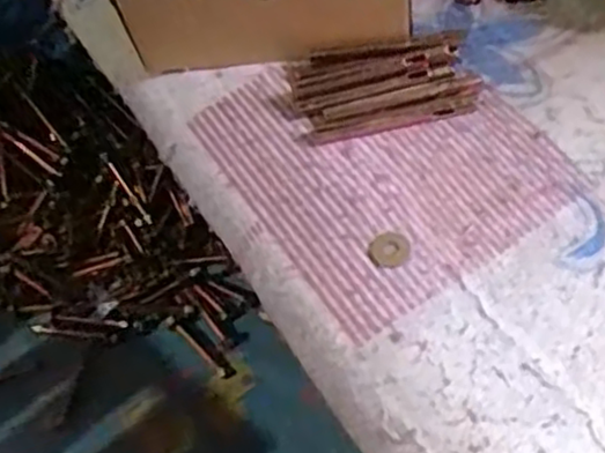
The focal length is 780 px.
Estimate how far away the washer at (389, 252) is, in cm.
43.5
